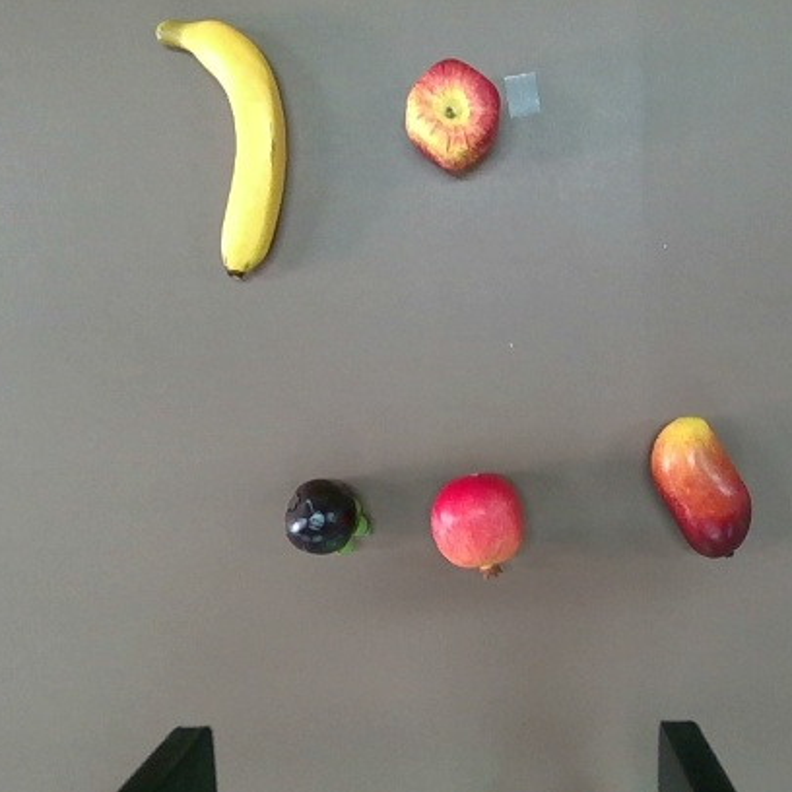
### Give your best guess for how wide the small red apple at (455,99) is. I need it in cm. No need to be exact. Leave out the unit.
7

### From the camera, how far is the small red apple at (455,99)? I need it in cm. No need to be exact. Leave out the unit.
53

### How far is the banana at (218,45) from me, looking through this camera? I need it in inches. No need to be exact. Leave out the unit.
22

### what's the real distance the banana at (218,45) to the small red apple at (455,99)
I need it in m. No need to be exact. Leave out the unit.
0.19

